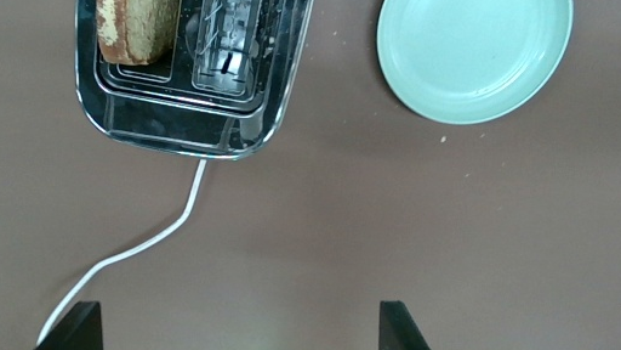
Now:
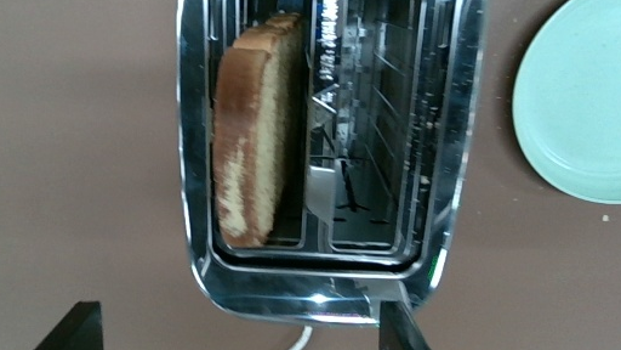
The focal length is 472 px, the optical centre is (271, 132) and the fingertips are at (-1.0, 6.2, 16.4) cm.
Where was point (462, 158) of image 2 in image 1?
[302, 24]
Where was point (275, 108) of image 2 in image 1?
out of view
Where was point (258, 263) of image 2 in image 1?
[132, 90]
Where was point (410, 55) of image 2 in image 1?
out of view
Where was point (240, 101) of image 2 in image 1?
out of view
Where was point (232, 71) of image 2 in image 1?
out of view
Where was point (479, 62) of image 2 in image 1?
out of view
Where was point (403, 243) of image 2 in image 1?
[250, 90]
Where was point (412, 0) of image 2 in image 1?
out of view
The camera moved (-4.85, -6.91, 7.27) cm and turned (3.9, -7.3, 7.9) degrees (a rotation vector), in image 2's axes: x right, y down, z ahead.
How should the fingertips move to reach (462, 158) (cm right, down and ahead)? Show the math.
In image 1: (302, 24)
Lens distortion: small
Without the rotation = (302, 24) rotated by (-3.9, 7.3, -7.9) degrees = (349, 49)
Disparity in x = 349 − 462 = -113 px
Pixels from centre = 349 − 271 = 78 px
Depth = (focal length × move right − pixels from centre × move ahead) / disparity = (472 × (-4.85) − 78 × 7.27) / (-113) = (-2289.2 − 567.06) / (-113) = -2856.26 / (-113) = 25.3 cm
Right of the camera = (x − centre x) × depth / focal length = (462 − 271) × 25.3 / 472 = 10.2 cm
Down from the camera = (y − centre y) × depth / focal length = (158 − 132) × 25.3 / 472 = 1.4 cm
From the fingertips = (right, down, depth) − fingertips = (10.2, 1.4, 25.3) − (-1.0, 6.2, 16.4) = (11.2, -4.8, 8.9) cm
Between the fingers? no
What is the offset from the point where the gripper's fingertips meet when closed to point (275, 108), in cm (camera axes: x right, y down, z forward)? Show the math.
In image 1: out of view, so can't triangulate
Depth ≈ 22.5 cm
Right of the camera = (x − centre x) × depth / focal length = (275 − 271) × 22.5 / 472 = 0.2 cm
Down from the camera = (y − centre y) × depth / focal length = (108 − 132) × 22.5 / 472 = -1.1 cm
From the fingertips = (right, down, depth) − fingertips = (0.2, -1.1, 22.5) − (-1.0, 6.2, 16.4) = (1.2, -7.3, 6.1) cm
Between the fingers? no
